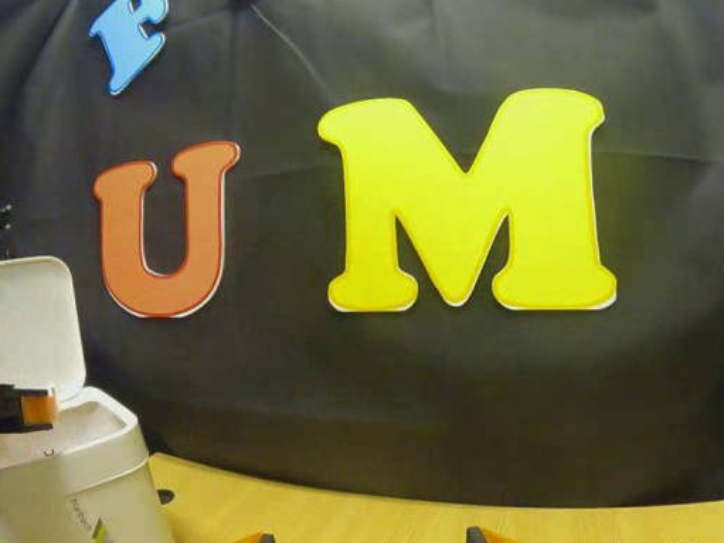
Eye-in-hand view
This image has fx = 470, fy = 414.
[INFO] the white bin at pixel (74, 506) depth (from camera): 29.0 cm
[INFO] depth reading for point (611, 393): 47.8 cm
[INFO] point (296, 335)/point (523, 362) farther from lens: point (296, 335)
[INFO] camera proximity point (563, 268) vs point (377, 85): point (563, 268)
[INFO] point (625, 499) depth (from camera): 50.0 cm
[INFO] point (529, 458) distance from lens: 53.3 cm
